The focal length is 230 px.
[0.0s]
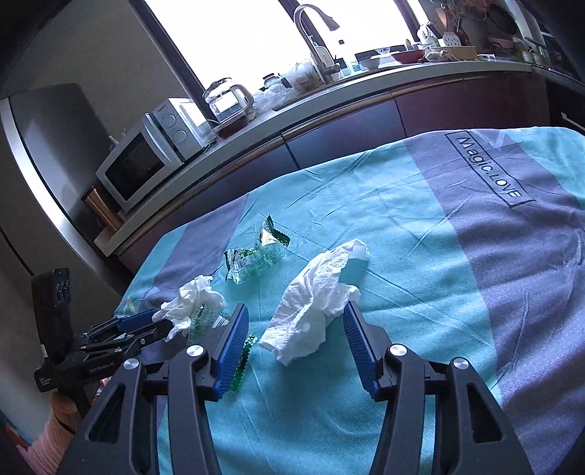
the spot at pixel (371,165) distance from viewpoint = 26.1 centimetres.
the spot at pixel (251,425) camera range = 11.5 centimetres.
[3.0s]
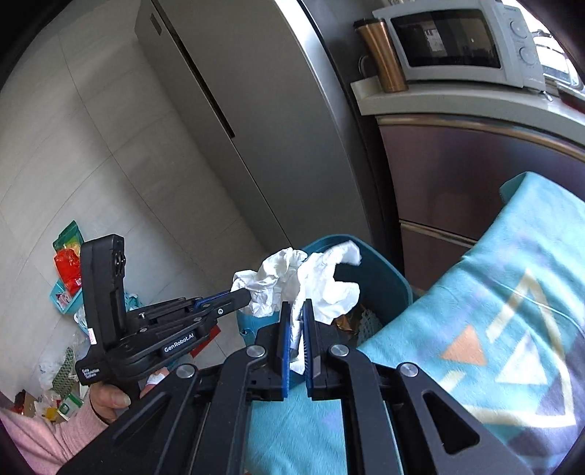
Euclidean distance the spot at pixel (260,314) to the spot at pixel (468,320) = 18.7 centimetres.
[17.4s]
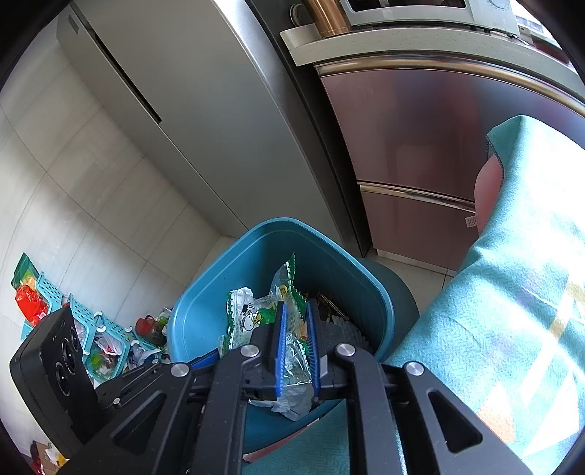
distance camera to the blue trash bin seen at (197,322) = 24.4 centimetres.
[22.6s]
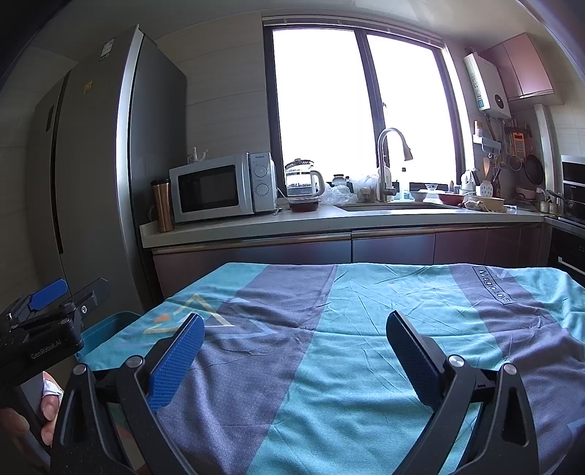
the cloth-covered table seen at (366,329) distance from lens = 27.9 centimetres.
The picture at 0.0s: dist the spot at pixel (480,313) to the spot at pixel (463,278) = 2.9 centimetres.
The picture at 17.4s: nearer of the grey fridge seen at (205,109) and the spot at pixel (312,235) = The spot at pixel (312,235).
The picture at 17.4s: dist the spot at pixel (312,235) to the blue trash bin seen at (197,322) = 17.0 centimetres.
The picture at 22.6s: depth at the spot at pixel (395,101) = 117.0 centimetres.
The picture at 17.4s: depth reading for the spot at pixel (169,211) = 109.4 centimetres.
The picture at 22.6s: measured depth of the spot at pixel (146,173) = 73.2 centimetres.
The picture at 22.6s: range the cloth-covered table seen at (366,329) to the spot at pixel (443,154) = 164.7 centimetres.
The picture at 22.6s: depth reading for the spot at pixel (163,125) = 81.6 centimetres.
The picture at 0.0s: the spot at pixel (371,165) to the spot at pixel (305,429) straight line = 28.3 centimetres.
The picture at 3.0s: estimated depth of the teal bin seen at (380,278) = 27.4 centimetres.
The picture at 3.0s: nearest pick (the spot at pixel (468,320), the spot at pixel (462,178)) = The spot at pixel (468,320).
